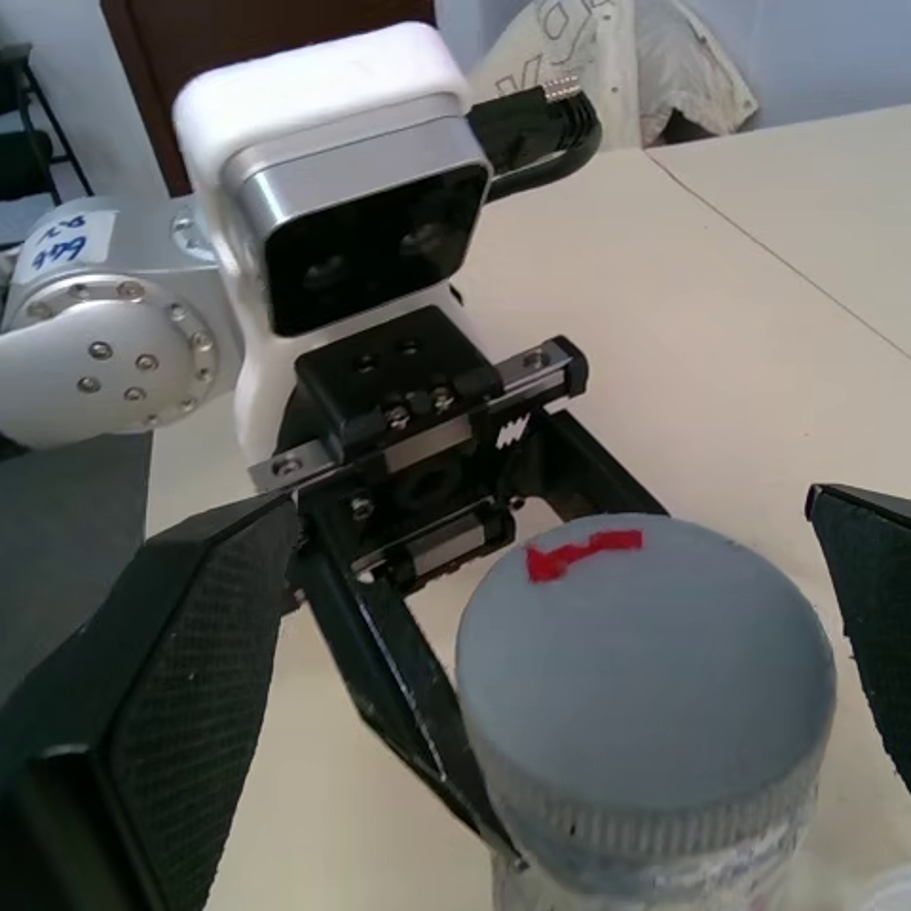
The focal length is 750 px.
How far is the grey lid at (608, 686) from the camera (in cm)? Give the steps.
Actual size ≈ 4.5 cm
Endpoints: (458, 686), (834, 686)
Size in the image = 834 − 458 = 376 px
Depth = focal length × actual size / size in the image = 750 × 4.5 / 376 = 9.0 cm
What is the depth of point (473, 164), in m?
0.121
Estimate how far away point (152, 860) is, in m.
0.061
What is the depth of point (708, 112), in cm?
108.7
